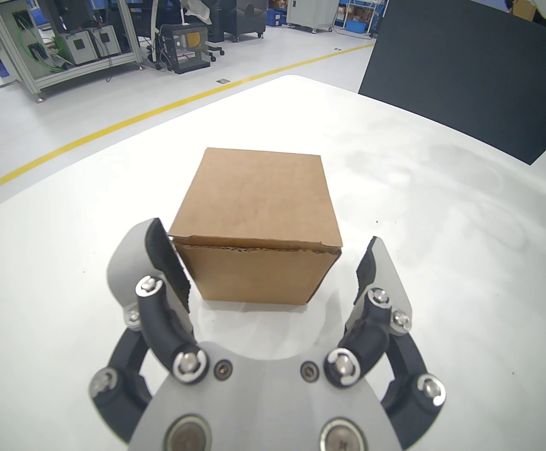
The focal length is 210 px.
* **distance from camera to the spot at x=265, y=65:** 102.8 in.
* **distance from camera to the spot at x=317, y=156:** 5.5 in.
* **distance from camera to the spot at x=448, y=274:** 7.3 in.
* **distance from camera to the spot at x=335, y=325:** 6.1 in.
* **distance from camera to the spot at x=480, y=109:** 26.0 in.
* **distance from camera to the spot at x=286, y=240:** 3.8 in.
